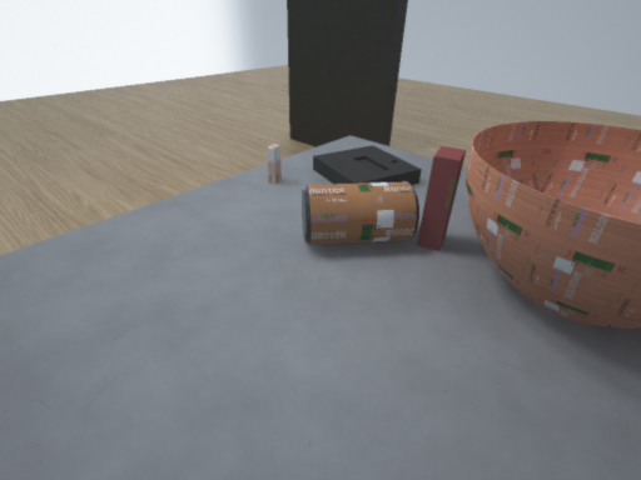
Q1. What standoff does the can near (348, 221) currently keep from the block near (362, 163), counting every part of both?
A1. 67 mm

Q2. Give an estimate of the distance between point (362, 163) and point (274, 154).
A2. 144 mm

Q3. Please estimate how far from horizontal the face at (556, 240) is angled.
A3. 82 deg

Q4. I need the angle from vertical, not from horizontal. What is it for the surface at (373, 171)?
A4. 85 deg

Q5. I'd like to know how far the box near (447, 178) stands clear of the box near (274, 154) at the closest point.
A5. 231 mm

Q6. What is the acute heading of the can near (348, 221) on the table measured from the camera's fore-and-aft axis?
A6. 82 deg

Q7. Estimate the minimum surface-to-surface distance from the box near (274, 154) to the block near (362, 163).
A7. 64 mm

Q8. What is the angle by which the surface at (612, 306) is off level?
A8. 62 deg

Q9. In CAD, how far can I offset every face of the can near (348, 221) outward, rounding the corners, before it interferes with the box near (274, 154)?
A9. 127 mm

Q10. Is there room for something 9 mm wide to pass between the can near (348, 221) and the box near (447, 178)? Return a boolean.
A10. False

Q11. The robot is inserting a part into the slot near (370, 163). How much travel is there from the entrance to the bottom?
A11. 5 mm

